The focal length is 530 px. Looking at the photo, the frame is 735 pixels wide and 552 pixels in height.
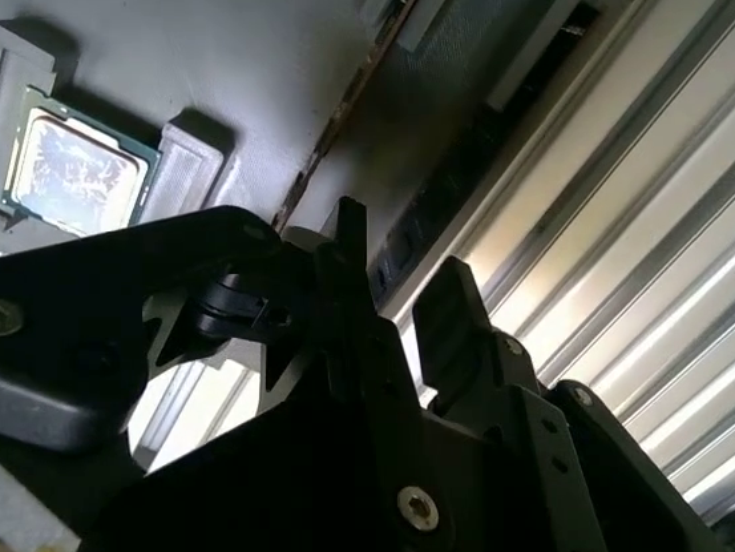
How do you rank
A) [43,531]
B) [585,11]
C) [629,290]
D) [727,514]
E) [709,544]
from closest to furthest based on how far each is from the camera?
[43,531]
[709,544]
[585,11]
[629,290]
[727,514]

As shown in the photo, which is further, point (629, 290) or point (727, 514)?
point (727, 514)

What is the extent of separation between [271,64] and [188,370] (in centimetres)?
12.1

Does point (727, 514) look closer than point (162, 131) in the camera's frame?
No

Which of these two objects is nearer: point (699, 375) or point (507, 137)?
point (507, 137)

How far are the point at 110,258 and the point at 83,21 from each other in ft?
0.303

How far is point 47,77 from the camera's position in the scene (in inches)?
5.45

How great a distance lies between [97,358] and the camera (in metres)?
0.068

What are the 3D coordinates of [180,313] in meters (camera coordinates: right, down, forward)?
(-0.034, 0.007, 0.095)

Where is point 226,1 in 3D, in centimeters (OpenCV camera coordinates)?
(-3.7, -7.1, 13.6)

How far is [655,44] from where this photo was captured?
14.6 centimetres

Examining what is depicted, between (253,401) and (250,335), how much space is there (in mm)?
118

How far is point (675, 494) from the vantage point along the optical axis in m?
0.090

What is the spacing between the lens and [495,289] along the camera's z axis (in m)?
0.185

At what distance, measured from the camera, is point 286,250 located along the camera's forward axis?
0.365 ft

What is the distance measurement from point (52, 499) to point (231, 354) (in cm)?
12.8

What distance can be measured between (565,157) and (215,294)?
11.8cm

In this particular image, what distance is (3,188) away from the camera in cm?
15.2

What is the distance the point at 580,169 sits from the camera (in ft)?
0.537

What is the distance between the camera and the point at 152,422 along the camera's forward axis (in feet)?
0.715

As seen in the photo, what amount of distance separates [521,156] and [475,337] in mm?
71

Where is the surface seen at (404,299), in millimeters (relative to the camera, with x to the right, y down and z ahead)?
(13, 8, 178)

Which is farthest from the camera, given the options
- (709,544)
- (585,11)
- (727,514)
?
(727,514)
